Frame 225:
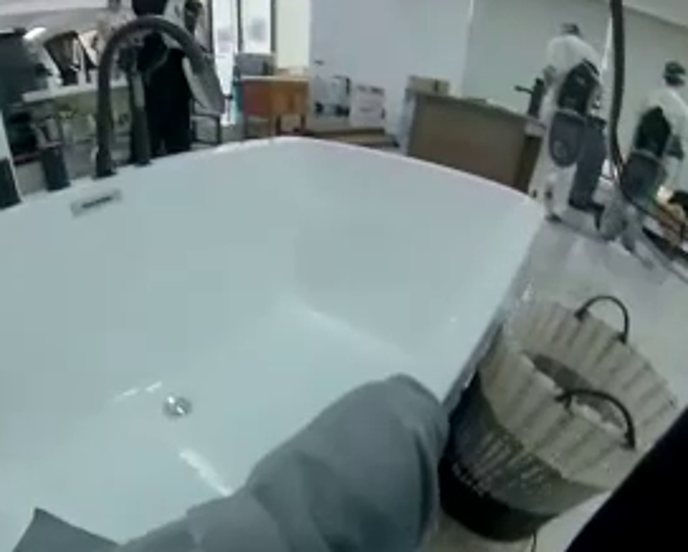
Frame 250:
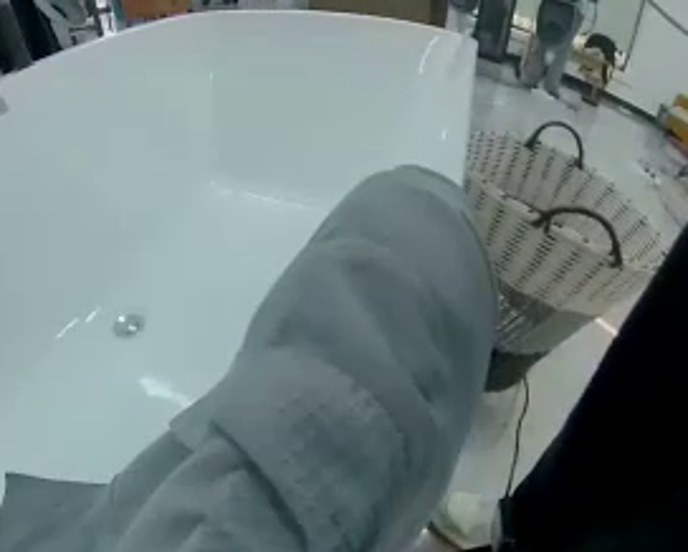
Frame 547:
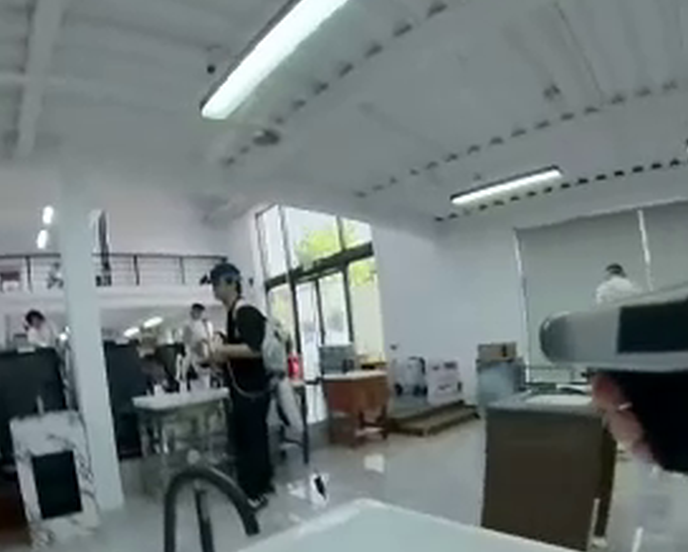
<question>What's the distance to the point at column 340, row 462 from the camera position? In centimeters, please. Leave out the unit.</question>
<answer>344.2</answer>
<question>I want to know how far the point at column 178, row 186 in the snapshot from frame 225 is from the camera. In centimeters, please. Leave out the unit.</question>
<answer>80.7</answer>
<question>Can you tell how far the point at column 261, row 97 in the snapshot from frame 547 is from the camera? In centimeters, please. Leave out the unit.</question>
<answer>295.2</answer>
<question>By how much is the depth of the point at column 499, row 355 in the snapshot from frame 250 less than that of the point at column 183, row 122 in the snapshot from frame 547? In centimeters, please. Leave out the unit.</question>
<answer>216.4</answer>
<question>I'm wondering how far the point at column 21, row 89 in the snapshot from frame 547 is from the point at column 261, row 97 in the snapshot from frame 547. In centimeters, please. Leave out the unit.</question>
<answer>166.5</answer>
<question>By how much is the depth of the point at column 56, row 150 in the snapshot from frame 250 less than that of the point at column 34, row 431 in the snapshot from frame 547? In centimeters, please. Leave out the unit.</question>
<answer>97.5</answer>
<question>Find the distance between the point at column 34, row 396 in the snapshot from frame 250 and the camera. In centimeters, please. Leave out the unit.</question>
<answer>51.6</answer>
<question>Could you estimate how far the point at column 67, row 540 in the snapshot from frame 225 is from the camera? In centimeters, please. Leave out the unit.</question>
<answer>39.4</answer>
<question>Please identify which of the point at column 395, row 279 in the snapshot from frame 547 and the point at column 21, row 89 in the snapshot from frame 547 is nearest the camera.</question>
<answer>point at column 21, row 89 in the snapshot from frame 547</answer>
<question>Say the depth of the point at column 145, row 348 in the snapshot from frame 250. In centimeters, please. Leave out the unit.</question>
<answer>65.7</answer>
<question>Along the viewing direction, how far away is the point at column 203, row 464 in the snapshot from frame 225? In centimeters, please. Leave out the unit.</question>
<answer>64.7</answer>
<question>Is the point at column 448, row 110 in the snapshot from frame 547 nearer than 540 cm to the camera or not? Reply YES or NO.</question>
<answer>YES</answer>
